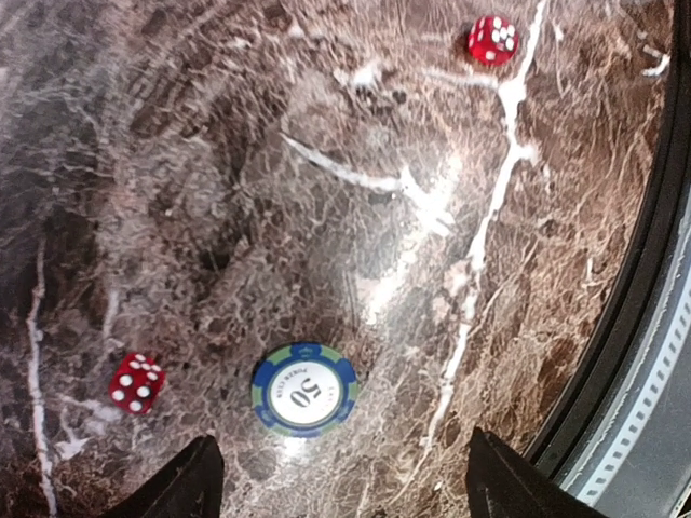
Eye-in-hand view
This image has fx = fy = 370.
The alignment correction needed for the red die seen at (137, 380) in the end effector's frame is 6.7 cm left and 0.9 cm up.
The chip seen at (306, 383) is at a depth of 13.0 cm.
The along-axis distance from the fingertips to the red die seen at (137, 380) works out to 1.7 cm.
Measured against the claw, the chip seen at (306, 383) lies left.
